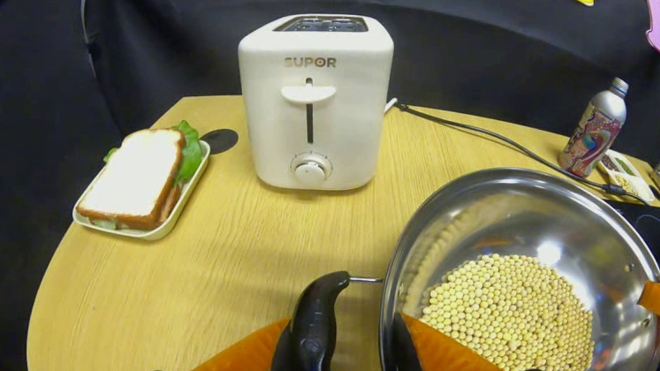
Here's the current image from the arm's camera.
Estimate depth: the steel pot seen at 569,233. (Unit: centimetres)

Close to 18.4 centimetres.

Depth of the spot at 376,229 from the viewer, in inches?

It's about 9.3 inches away.

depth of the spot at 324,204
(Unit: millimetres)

It's about 254 millimetres away.

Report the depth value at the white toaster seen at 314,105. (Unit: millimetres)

That's 193 millimetres.

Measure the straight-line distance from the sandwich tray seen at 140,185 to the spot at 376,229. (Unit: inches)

About 8.5 inches, straight-line.

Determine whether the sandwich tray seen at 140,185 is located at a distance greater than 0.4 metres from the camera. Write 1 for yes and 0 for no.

0

